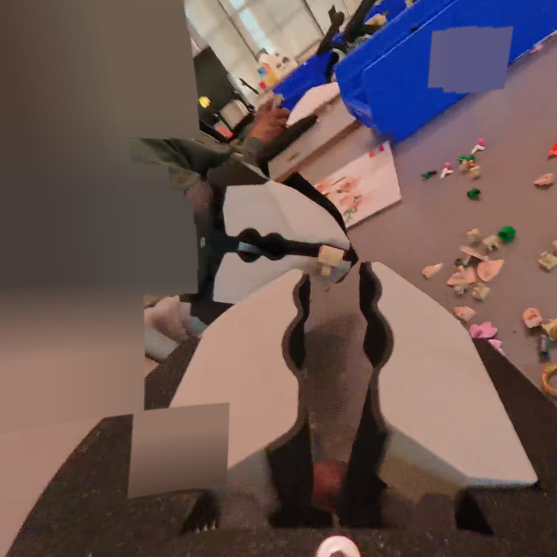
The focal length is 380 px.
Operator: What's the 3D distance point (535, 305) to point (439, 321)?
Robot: 5 inches
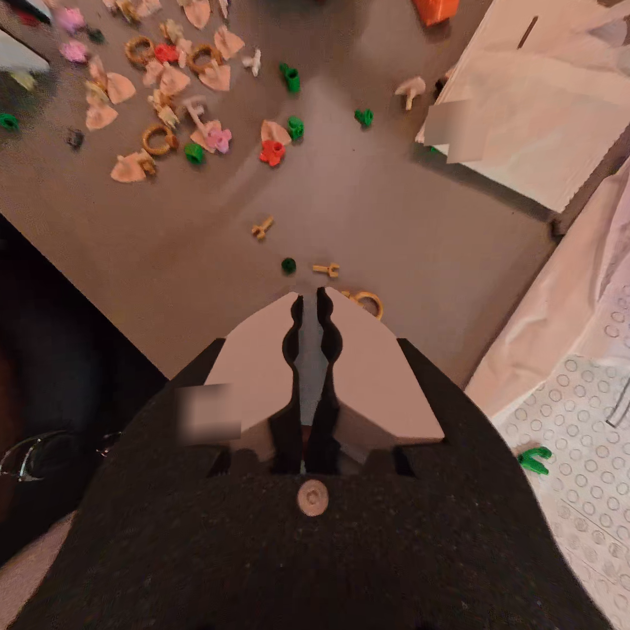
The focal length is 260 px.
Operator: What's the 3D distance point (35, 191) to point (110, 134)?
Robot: 2 inches
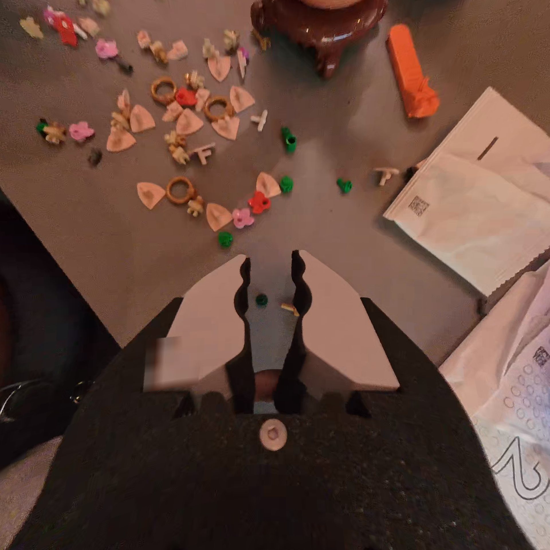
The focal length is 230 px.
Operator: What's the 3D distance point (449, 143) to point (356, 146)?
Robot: 2 inches
